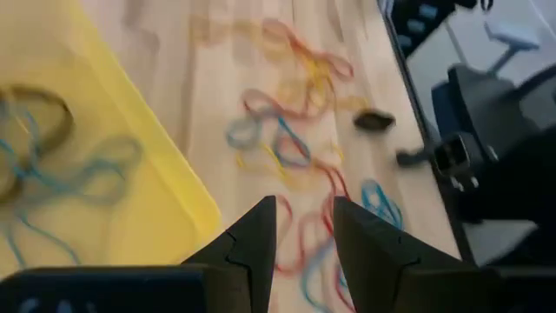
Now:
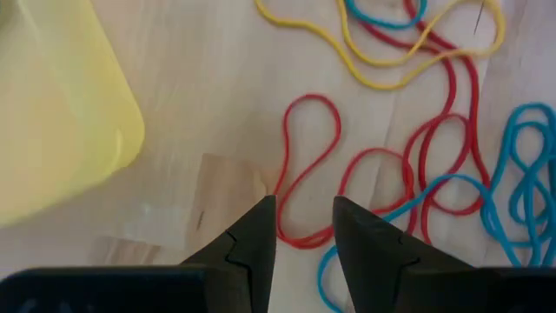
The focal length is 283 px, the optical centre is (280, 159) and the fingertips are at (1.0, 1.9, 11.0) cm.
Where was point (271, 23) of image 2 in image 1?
[246, 169]
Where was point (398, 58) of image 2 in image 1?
[304, 173]
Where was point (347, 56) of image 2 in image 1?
[283, 176]
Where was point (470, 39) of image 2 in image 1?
[332, 159]
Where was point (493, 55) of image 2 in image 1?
[342, 164]
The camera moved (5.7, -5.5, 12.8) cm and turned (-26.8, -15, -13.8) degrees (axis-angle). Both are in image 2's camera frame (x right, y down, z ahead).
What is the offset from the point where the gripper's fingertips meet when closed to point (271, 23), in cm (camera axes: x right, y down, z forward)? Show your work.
Match in image 1: (246, 169)
Lens distortion: small
With the camera's turn undone = (246, 169) rotated by (26.8, 15, 13.8) degrees = (338, 29)
Parallax in x = 338 - 271 = 67 px
Pixels from centre = 338 - 280 = 58 px
Depth = (focal length * move right - pixels from centre * move ahead) / parallax = (283 * 5.7 - 58 * 12.8) / 67 = (1613.1 - 742.4) / 67 = 870.7 / 67 = 13.0 cm
Right of the camera = (x - centre x) * depth / focal length = (271 - 280) * 13.0 / 283 = -0.4 cm
Down from the camera = (y - centre y) * depth / focal length = (23 - 159) * 13.0 / 283 = -6.2 cm
From the fingertips = (right, down, depth) - fingertips = (-0.4, -6.2, 13.0) - (1.0, 1.9, 11.0) = (-1.4, -8.1, 2.0) cm
Between the fingers? no
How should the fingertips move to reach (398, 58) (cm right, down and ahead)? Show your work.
Match in image 1: (304, 173)
Lens distortion: small, but the shift is too small to rely on once the turn is undone
Depth by eye ~ 14.0 cm
Right of the camera = (x - centre x) * depth / focal length = (398 - 280) * 14.0 / 283 = 5.8 cm
Down from the camera = (y - centre y) * depth / focal length = (58 - 159) * 14.0 / 283 = -5.0 cm
From the fingertips = (right, down, depth) - fingertips = (5.8, -5.0, 14.0) - (1.0, 1.9, 11.0) = (4.8, -6.9, 3.0) cm
Between the fingers? no
